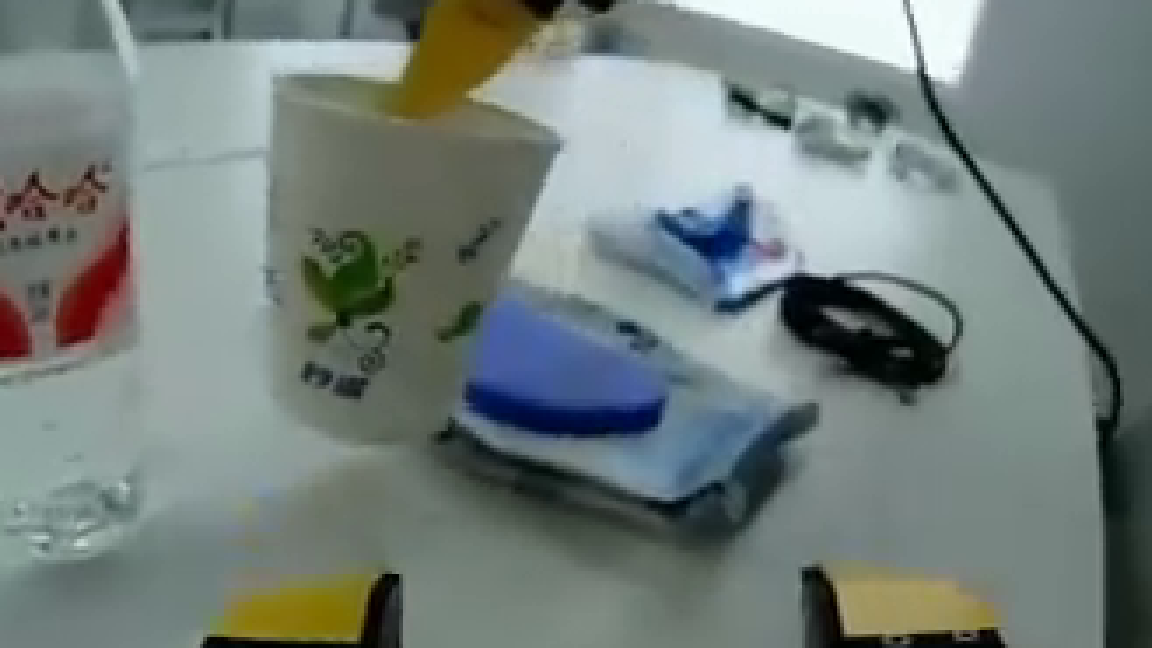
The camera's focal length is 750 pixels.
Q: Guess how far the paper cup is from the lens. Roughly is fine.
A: 16 centimeters
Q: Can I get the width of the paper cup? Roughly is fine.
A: 6 centimeters
